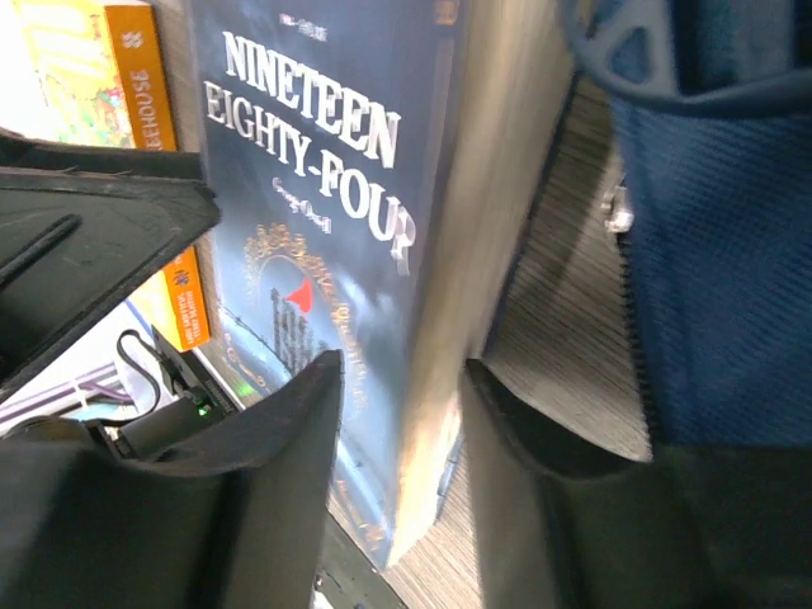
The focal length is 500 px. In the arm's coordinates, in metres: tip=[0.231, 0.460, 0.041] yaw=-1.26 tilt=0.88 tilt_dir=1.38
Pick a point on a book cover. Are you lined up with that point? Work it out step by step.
Book cover: at (327, 98)
Spot straight below the gripper: (398, 363)
Error right in the image ≈ -0.018 m
Error up in the image ≈ 0.073 m
Image right, in the arm's axes = (cos(yaw), sin(yaw)) = (cos(-1.26), sin(-1.26)) = (0.306, -0.952)
Image up, in the arm's axes = (-sin(yaw), cos(yaw)) = (0.952, 0.306)
Move = error right · image right + error up · image up = -0.018 · (0.306, -0.952) + 0.073 · (0.952, 0.306) = (0.064, 0.039) m
Goal = tip + move = (0.231, 0.460) + (0.064, 0.039) = (0.295, 0.499) m
Distance to move = √(0.064² + 0.039²) = 0.075 m
Lined up (within 0.02 m)? 0.075 ≥ 0.02, so no
